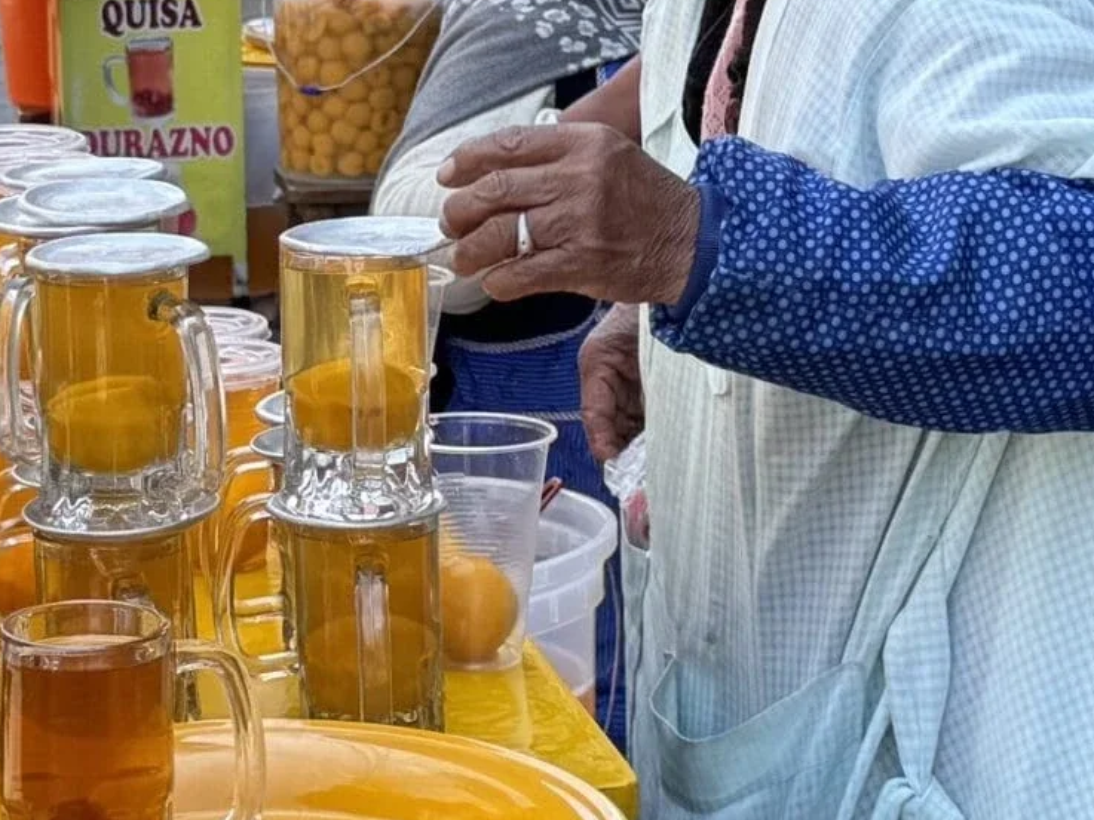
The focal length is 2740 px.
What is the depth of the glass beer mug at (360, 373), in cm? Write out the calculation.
Opposite edges: (362, 217), (358, 526)
Real size ≈ 22.9 cm
Size in pixels = √((362 - 358)² + (526 - 217)²) = 309 px
Distance = focal length · real size / size in pixels = 2740 · 22.9 / 309 = 203.1 cm
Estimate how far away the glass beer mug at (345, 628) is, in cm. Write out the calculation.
Opposite edges: (437, 503), (437, 730)
Real size ≈ 16.5 cm
Size in pixels = 730 - 503 = 227 px
Distance = focal length · real size / size in pixels = 2740 · 16.5 / 227 = 199.2 cm
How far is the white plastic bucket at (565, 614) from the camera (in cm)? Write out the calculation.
Opposite edges: (595, 499), (571, 693)
Real size ≈ 17.0 cm
Size in pixels = √((595 - 571)² + (693 - 499)²) = 195 px
Distance = focal length · real size / size in pixels = 2740 · 17.0 / 195 = 238.9 cm
